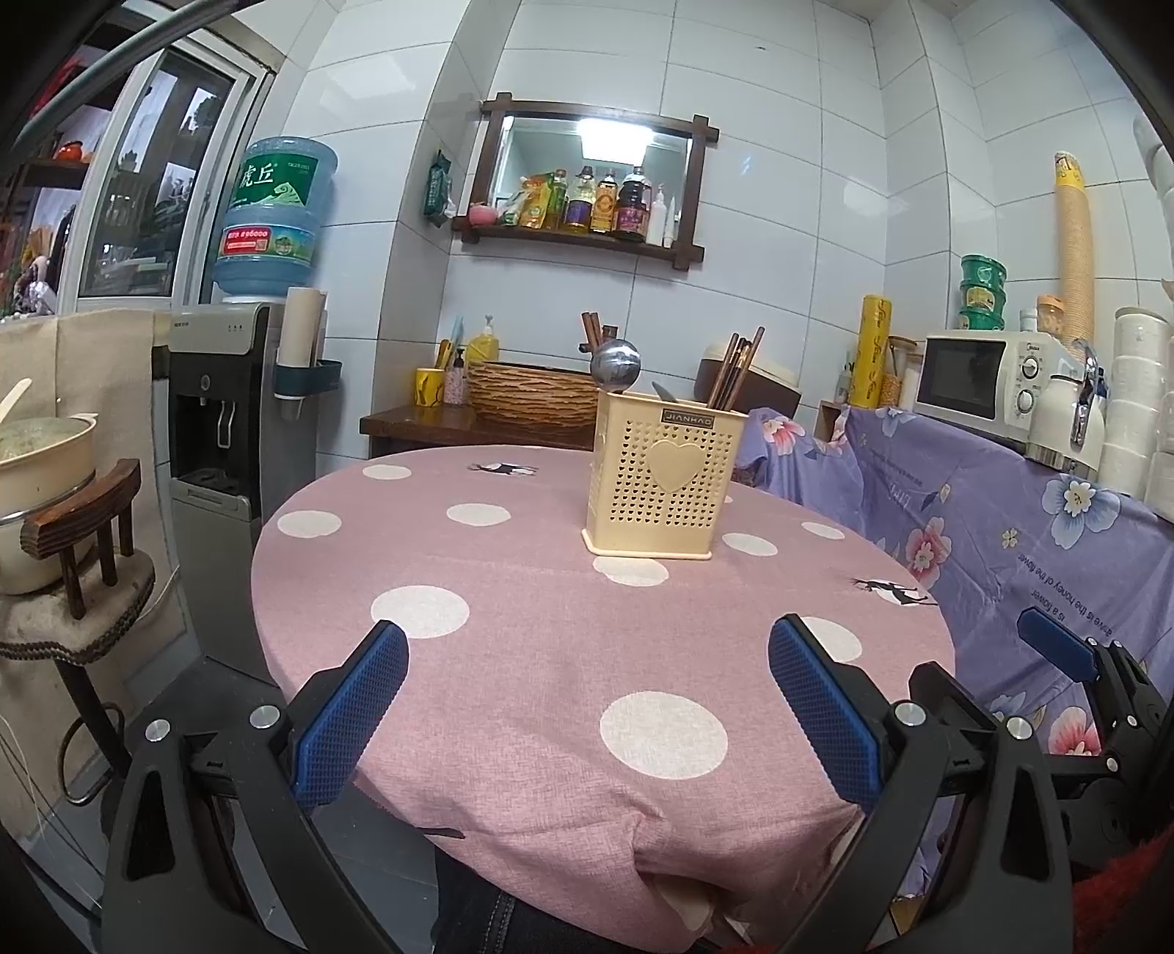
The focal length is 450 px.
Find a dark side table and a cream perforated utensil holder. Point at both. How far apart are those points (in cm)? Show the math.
Dark side table: pixel (426, 425), depth ≈ 94.4 cm
Cream perforated utensil holder: pixel (665, 477), depth ≈ 42.1 cm
Gap in the image plane ≈ 44.9 cm
Depth gap = 94.4 - 42.1 = 52.3 cm
Distance = sqrt(gap in the image plane^2 + depth gap^2) = sqrt(44.9^2 + 52.3^2) = 68.9 cm
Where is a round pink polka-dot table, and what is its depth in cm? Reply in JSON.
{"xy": [558, 675], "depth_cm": 25.5}
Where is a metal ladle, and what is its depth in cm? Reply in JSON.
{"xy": [615, 364], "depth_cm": 39.6}
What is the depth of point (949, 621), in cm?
59.5
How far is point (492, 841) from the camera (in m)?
0.149
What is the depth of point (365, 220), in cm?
85.8
